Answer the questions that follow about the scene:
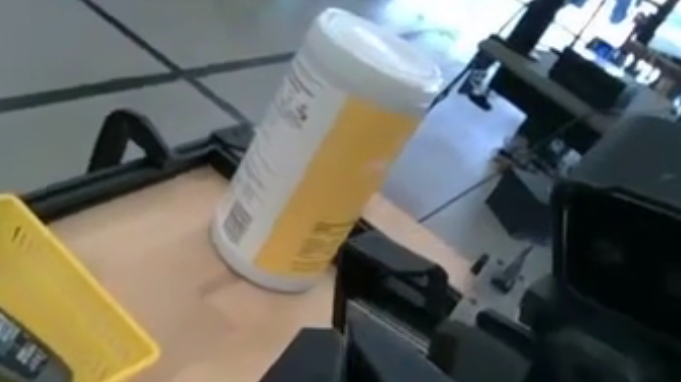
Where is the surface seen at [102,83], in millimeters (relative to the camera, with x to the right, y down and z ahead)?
(-914, -410, 2449)

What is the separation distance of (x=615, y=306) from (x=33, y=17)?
2.870 meters

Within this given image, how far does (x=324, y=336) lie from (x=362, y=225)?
1.923ft

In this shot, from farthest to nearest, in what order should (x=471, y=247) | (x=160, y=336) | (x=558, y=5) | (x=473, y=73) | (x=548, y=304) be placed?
(x=471, y=247) > (x=473, y=73) > (x=558, y=5) > (x=160, y=336) > (x=548, y=304)

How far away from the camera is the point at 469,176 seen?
11.246ft

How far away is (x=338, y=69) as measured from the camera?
45.8cm

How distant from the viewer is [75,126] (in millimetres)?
2142

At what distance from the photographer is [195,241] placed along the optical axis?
0.554 meters

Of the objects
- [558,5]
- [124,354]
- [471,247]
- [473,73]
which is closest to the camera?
[124,354]

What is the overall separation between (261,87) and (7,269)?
2.784 meters

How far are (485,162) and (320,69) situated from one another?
10.933 ft

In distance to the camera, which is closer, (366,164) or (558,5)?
(366,164)

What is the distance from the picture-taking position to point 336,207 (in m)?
0.514

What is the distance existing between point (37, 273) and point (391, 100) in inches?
10.45

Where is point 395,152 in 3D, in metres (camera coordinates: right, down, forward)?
(0.040, -0.029, 0.505)

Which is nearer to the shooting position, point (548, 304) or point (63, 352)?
point (548, 304)

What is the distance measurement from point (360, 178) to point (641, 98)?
777mm

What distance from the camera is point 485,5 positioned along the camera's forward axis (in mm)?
4702

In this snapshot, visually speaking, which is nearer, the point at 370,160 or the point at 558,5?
the point at 370,160

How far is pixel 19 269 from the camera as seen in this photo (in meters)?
0.411

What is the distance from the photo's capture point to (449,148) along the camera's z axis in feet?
11.907

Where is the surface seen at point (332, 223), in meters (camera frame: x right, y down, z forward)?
(-0.008, 0.026, 0.526)

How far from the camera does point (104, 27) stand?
9.353ft
